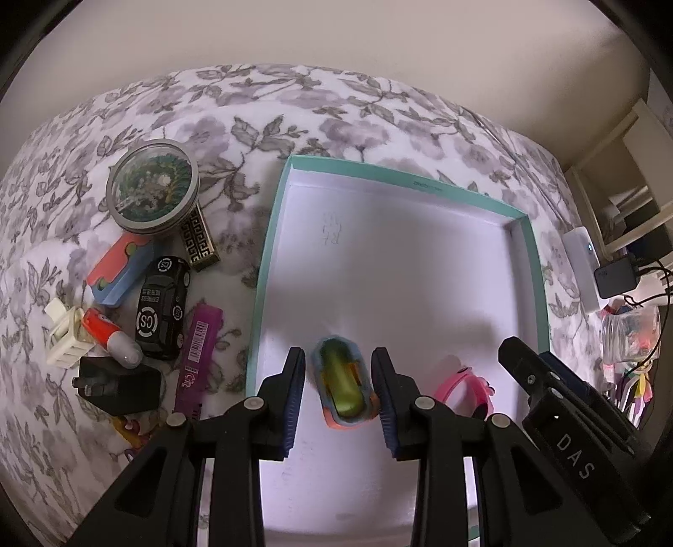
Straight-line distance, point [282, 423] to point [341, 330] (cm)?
roughly 10.2 cm
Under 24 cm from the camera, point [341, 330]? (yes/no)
yes
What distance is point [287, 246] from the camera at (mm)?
roughly 182 mm
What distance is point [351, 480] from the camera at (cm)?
roughly 14.2 cm
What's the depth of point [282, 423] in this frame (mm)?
roughly 73 mm
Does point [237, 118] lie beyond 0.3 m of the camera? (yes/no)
no
